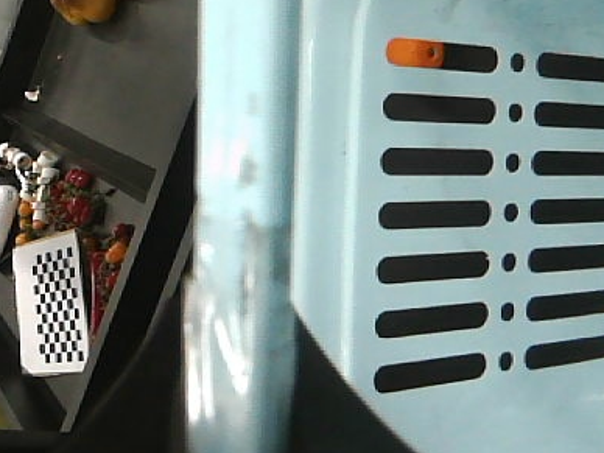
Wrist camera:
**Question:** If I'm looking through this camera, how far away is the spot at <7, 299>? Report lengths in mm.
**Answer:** 1358 mm

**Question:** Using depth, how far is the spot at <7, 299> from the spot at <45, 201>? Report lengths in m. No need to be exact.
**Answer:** 0.22 m

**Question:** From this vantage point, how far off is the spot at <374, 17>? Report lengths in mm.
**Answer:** 227 mm

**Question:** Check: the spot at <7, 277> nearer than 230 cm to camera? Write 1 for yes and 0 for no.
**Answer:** 1

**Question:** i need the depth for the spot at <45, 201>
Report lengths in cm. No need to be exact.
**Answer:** 126 cm

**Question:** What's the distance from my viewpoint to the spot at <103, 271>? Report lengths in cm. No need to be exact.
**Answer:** 109 cm

